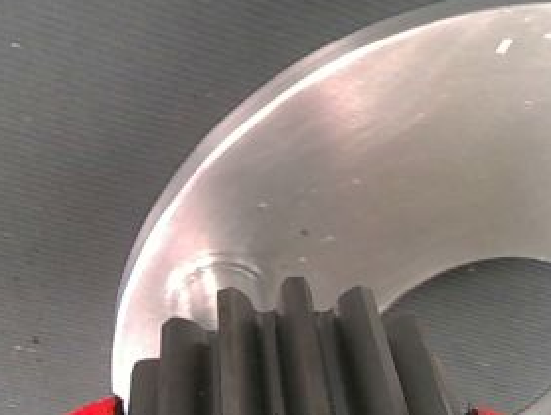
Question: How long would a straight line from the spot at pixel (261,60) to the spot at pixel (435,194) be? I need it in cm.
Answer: 3.6

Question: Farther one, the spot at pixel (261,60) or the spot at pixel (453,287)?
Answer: spot at pixel (453,287)

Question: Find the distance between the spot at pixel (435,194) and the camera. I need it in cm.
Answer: 12.8

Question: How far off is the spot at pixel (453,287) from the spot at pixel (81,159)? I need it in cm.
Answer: 7.2

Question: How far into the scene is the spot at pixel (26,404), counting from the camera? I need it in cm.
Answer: 14.2

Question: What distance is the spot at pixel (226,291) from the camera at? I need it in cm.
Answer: 9.5

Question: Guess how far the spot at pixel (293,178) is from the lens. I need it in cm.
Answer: 12.3

